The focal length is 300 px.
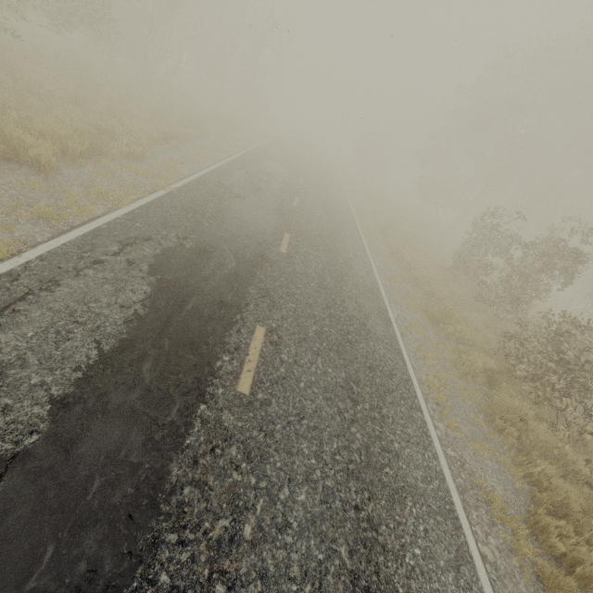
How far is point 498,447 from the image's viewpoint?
627cm

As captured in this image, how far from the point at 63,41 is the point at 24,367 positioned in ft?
75.6

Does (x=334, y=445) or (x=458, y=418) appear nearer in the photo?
(x=334, y=445)

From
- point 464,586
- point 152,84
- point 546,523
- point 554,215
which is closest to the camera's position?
point 464,586

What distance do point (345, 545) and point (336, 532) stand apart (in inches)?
5.4

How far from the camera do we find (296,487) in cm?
342

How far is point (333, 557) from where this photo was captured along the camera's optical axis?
304 cm

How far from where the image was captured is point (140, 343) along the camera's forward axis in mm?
3977

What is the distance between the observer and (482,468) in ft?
18.2

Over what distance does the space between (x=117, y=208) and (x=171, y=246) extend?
1779 millimetres

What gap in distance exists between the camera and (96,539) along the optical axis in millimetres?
2373

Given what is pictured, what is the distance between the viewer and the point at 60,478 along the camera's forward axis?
2.56 metres

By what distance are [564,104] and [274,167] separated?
941 inches

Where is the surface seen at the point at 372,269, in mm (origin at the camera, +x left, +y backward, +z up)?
(-2827, -11102, 1023)

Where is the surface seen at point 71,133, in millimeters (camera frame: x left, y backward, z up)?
(5858, -7730, 4240)

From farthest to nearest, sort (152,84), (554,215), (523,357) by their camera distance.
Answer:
(554,215) → (152,84) → (523,357)

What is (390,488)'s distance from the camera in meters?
4.02

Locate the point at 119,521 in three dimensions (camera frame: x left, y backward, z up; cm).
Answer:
(150, -252, -191)

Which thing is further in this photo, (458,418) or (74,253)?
(458,418)

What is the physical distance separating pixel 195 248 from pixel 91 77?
13163mm

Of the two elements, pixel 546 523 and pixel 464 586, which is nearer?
pixel 464 586

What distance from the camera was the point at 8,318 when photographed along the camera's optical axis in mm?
3504

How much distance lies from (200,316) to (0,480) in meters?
2.85
